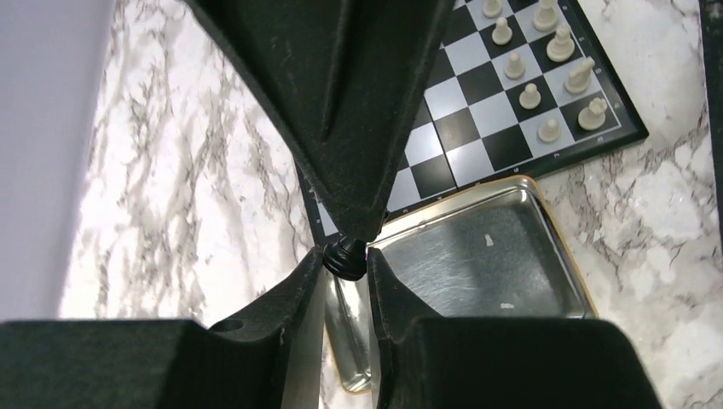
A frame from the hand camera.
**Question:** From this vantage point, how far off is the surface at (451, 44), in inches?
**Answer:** 13.1

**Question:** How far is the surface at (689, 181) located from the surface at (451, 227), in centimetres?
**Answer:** 17.4

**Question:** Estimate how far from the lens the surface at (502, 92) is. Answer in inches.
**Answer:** 12.2

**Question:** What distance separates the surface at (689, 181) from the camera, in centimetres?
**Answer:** 26.7

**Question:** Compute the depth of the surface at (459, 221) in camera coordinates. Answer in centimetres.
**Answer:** 31.7

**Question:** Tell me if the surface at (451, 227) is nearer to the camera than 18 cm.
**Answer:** No

